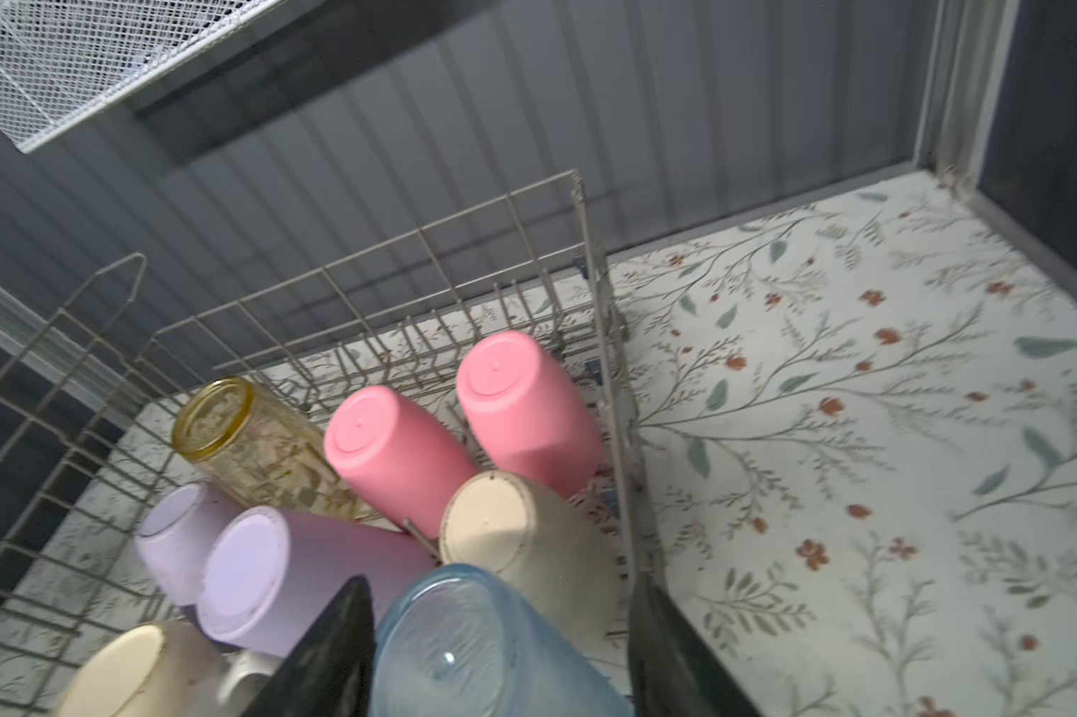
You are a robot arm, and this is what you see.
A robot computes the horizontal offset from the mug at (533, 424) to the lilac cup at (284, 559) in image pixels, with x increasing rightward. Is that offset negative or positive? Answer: Negative.
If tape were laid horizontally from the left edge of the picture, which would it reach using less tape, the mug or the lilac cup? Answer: The lilac cup.
